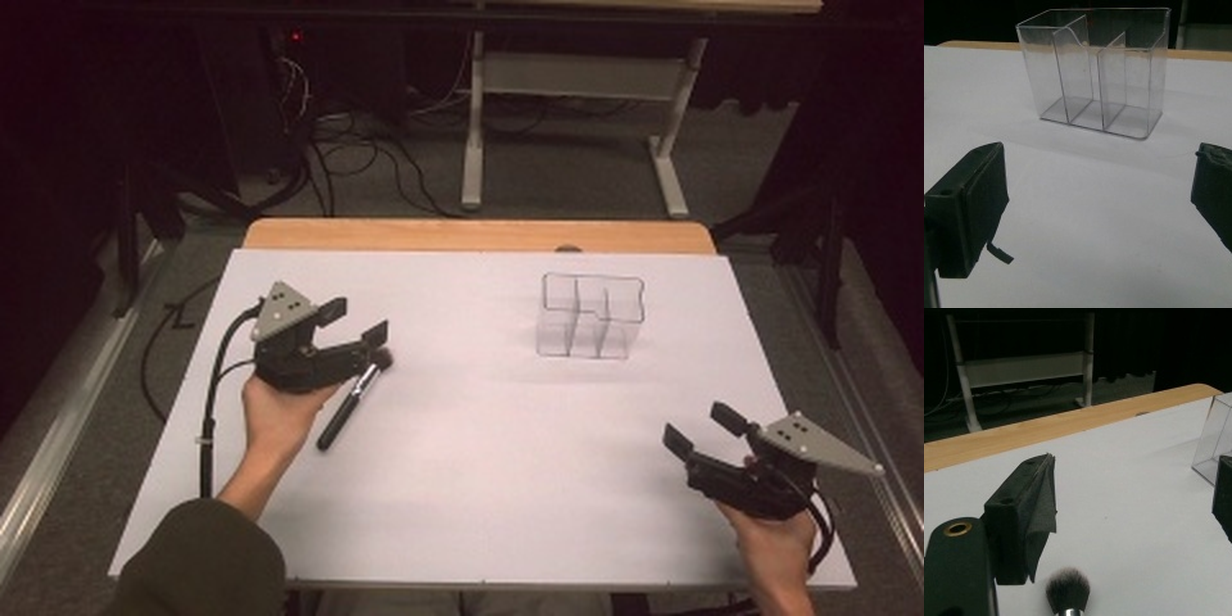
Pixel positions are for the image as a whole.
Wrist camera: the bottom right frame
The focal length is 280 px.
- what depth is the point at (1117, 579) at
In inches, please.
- 9 inches
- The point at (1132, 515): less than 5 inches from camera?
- no
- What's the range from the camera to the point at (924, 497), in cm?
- 31 centimetres
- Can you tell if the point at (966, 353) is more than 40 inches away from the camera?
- yes
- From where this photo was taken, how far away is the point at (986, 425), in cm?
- 175 centimetres
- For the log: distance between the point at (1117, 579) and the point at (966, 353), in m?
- 1.54 metres
